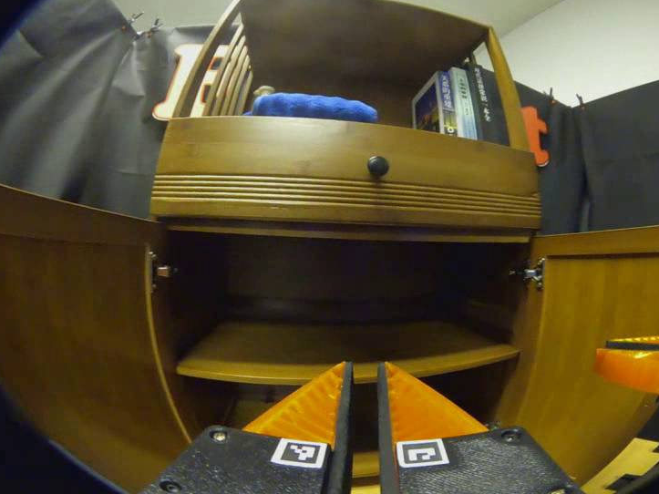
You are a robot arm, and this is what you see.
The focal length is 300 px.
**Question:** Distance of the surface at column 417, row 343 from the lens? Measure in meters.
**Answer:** Approximately 0.471 meters

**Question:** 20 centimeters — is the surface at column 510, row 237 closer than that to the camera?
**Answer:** No

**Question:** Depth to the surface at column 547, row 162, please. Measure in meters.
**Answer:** Approximately 0.826 meters

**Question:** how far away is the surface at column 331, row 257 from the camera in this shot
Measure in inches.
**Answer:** Approximately 27.0 inches

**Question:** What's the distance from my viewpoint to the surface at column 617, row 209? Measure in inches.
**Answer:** Approximately 25.6 inches

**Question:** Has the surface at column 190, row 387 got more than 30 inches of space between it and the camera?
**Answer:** No

